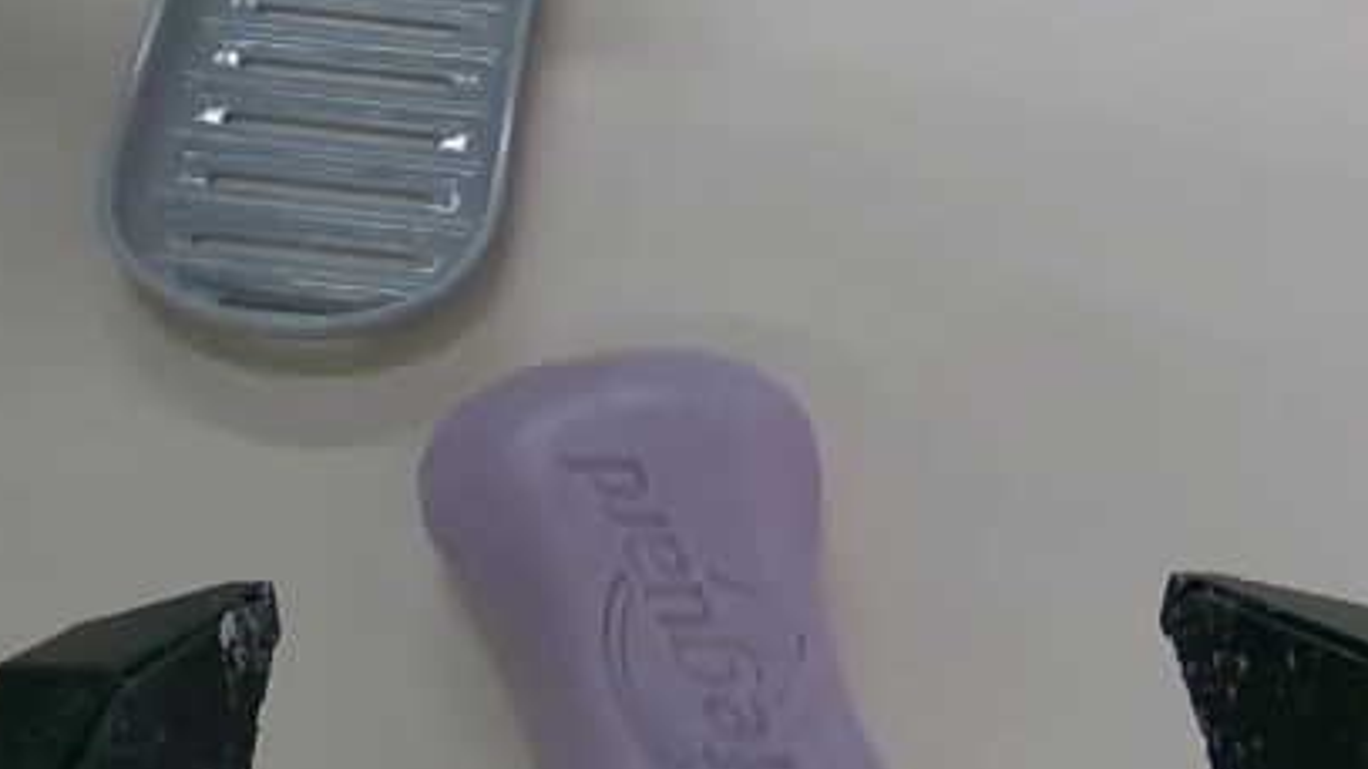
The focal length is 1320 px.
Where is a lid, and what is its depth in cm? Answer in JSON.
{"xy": [314, 125], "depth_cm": 21.0}
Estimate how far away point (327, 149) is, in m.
0.208
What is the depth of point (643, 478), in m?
0.149
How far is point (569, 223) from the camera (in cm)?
20.6
